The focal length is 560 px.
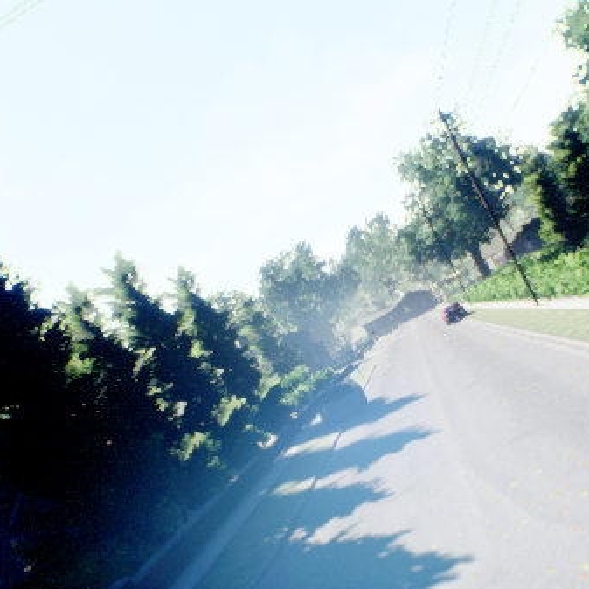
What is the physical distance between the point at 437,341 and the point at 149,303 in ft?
79.6

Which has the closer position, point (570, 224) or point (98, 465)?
point (98, 465)

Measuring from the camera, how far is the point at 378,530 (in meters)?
9.74

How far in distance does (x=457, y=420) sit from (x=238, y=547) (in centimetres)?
662

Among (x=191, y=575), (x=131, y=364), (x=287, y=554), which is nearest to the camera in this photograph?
(x=287, y=554)

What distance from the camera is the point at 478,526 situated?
7709 mm

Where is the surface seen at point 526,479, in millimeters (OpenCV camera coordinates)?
(3753, 3000, 8428)

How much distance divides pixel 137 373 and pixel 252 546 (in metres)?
9.28

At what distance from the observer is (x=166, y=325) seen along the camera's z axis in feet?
79.1

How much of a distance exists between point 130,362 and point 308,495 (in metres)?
8.10

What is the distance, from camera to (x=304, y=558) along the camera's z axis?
1032cm

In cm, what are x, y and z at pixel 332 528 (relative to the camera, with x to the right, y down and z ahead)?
(81, 496, 1125)

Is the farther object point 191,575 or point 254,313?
point 254,313

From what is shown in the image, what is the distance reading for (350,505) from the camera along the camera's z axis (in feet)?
39.9

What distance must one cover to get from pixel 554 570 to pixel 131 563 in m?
10.8

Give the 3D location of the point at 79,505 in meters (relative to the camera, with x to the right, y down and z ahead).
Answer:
(-5.22, 5.22, 13.65)

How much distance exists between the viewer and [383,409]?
75.6ft

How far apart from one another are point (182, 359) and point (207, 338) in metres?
5.81

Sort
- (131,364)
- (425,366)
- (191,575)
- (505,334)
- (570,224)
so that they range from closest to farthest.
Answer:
(191,575), (131,364), (505,334), (425,366), (570,224)

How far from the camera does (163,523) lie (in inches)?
570

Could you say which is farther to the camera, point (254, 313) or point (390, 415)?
point (254, 313)

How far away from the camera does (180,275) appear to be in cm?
3094

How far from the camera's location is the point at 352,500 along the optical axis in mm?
12500
